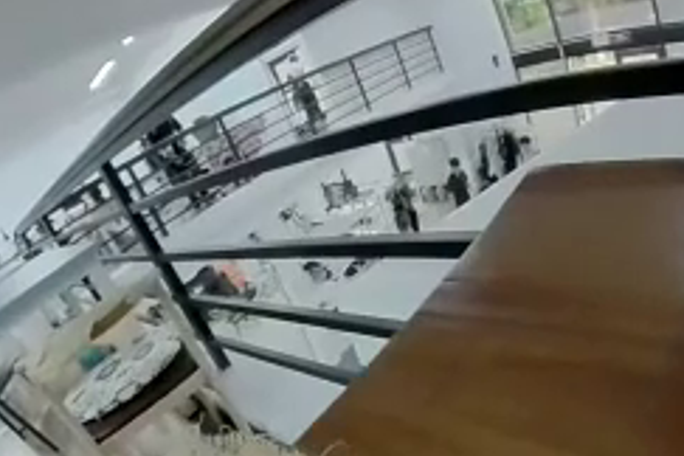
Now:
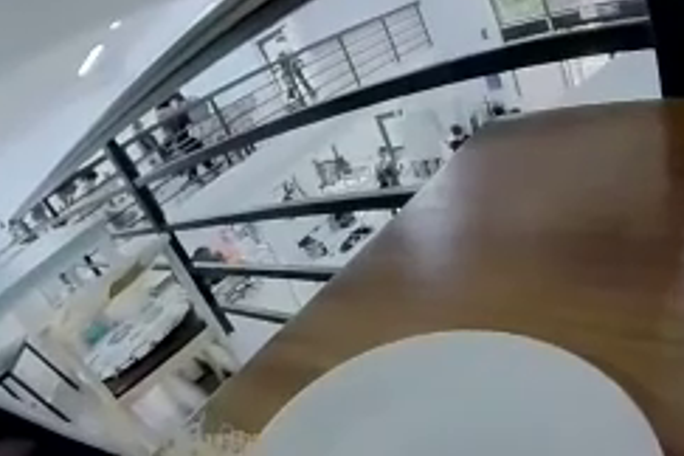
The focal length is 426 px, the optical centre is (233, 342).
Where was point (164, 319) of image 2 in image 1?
[154, 357]
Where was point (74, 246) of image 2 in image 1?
[72, 266]
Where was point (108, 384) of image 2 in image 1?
[89, 427]
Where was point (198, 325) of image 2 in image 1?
[190, 365]
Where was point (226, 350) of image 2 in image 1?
[218, 390]
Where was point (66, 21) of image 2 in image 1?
[76, 35]
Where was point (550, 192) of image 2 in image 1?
[634, 292]
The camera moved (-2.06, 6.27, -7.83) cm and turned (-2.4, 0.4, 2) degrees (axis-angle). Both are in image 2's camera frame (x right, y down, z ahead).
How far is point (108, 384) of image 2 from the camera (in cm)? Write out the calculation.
Match in image 1: (89, 427)
Lens distortion: small
Without the rotation = (89, 427) rotated by (2.4, -0.4, -2) degrees = (90, 414)
Parallax in y = 414 - 384 = 30 px
Pixels from centre = 414 - 342 = 72 px
Depth = (focal length × move down - pixels from centre × move ahead) / parallax = (426 × 6.27 - 72 × (-7.83)) / 30 = (2671.02 - (-563.76)) / 30 = 3234.78 / 30 = 107.8 cm
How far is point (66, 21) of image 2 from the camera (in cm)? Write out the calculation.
Match in image 1: (76, 35)
Lens distortion: too large to triangulate
Depth by eye ≈ 309.6 cm
